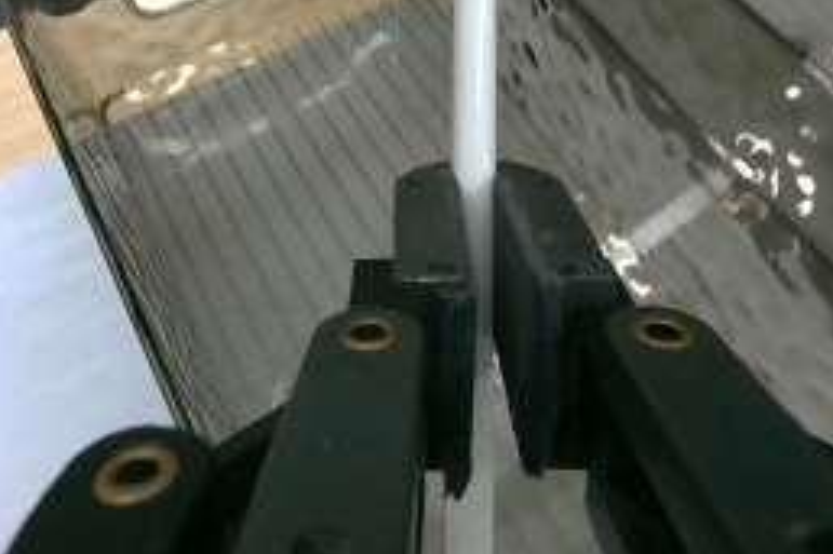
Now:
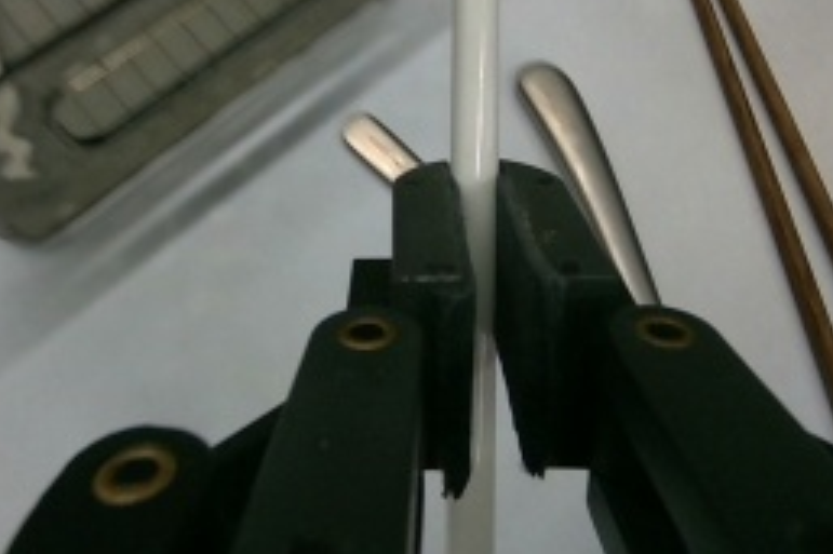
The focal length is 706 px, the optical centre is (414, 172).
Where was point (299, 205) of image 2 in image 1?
out of view
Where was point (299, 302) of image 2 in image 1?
out of view
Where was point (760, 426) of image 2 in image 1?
on the gripper
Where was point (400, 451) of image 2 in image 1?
on the gripper
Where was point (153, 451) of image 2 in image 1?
on the gripper
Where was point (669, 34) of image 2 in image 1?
out of view
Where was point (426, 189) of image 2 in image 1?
on the gripper
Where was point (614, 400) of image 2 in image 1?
on the gripper
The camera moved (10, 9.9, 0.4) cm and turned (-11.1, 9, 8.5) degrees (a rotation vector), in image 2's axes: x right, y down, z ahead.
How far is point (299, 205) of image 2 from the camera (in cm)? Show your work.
Match in image 1: out of view, so can't triangulate
Depth ~ 21.5 cm
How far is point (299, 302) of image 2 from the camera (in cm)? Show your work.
Match in image 1: out of view, so can't triangulate
Depth ~ 20.6 cm
